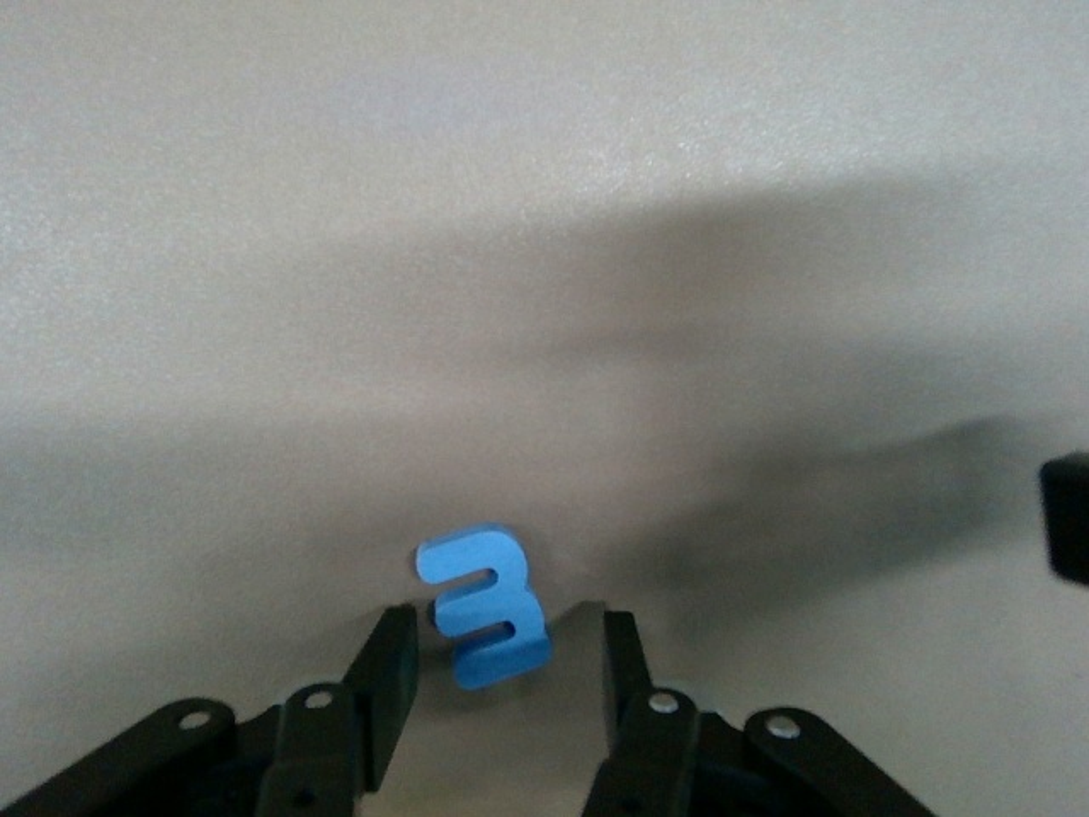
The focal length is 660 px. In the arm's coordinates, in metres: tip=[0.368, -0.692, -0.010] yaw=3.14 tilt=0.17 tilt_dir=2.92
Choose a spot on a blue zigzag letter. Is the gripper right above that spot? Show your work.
Blue zigzag letter: at (501, 605)
Spot straight below the gripper: (508, 665)
Gap right in the image ~ -0.002 m
Gap up in the image ~ 0.020 m
Image right, in the arm's axes = (cos(yaw), sin(yaw)) = (cos(3.14), sin(3.14)) = (-1.000, 0.002)
Image up, in the arm's axes = (-sin(yaw), cos(yaw)) = (-0.002, -1.000)
Move = gap right * image right + gap up * image up = -0.002 * (-1.000, 0.002) + 0.020 * (-0.002, -1.000) = (0.002, -0.020) m
Goal = tip + move = (0.368, -0.692) + (0.002, -0.020) = (0.370, -0.712) m
Length of the move = sqrt(0.002**2 + (-0.020)**2) = 0.02010 m
Lined up (within 0.02 m)? 0.02010 >= 0.02, so no
